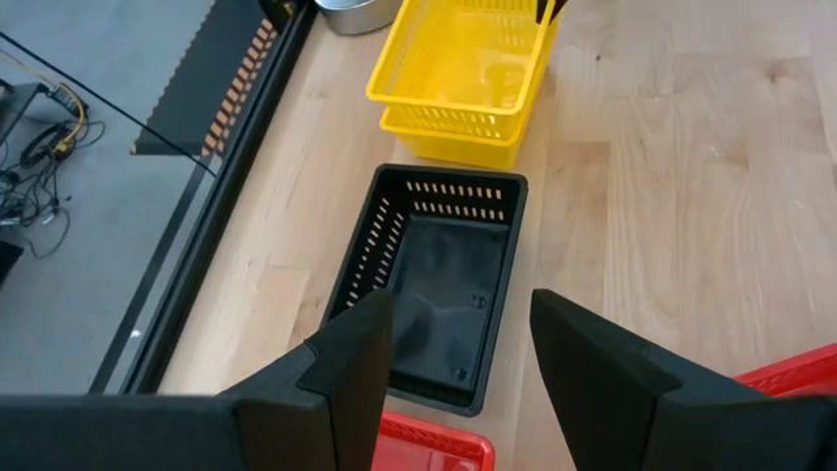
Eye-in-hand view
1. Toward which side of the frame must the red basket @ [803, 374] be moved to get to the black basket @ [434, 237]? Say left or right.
left
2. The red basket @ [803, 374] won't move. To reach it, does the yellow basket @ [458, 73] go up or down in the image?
down
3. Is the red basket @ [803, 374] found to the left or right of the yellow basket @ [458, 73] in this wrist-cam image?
right
